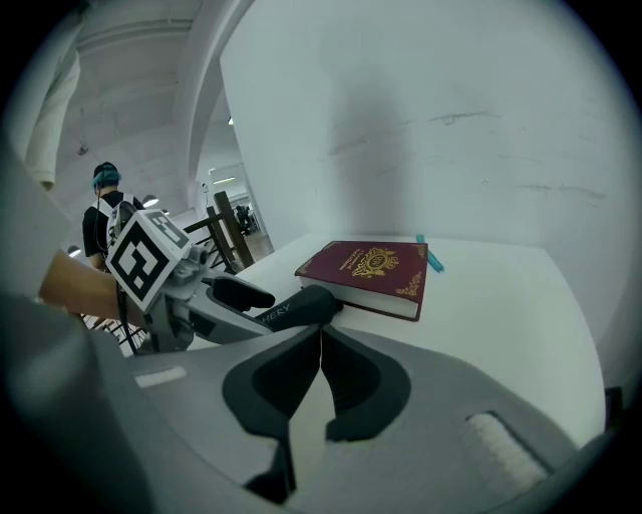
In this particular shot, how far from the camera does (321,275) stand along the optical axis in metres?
0.260

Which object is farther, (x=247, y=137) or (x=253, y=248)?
(x=253, y=248)

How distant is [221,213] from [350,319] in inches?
80.97

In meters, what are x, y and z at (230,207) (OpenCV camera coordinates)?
(-1.168, -0.615, 1.739)

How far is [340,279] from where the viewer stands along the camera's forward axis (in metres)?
0.236

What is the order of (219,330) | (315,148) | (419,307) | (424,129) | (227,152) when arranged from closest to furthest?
(219,330), (419,307), (424,129), (315,148), (227,152)

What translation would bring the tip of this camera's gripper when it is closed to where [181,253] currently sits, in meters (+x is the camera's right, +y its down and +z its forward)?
(-0.138, -0.055, 0.018)

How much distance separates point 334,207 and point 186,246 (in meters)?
0.462

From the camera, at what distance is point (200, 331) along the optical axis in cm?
11.7

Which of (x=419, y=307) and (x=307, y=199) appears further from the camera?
(x=307, y=199)

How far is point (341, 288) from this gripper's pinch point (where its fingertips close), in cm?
12.9

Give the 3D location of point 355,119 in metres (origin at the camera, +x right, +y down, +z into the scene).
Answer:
(0.093, -0.365, 0.326)

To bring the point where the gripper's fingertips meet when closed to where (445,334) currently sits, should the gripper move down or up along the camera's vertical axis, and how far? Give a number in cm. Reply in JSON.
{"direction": "down", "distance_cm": 4.7}

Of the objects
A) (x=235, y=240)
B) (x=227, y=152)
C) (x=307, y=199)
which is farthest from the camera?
(x=227, y=152)

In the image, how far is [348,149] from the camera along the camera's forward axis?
0.385m

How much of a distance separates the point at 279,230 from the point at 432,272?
77.4 centimetres

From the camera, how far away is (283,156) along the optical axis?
560 millimetres

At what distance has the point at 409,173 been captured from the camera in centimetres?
31.6

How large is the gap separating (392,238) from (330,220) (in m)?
0.243

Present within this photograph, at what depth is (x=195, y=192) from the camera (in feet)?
10.862

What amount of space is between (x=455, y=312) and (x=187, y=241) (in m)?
0.360

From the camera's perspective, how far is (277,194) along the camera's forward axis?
0.705 m

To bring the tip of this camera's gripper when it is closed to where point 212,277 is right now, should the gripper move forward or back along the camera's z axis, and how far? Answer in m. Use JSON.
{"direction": "forward", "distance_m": 0.066}

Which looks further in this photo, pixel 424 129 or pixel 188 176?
pixel 188 176

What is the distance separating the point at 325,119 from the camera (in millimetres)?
375

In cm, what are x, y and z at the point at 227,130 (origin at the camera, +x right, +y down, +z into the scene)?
(-210.8, -281.2, 251.1)

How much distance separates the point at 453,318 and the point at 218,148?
449.0 cm
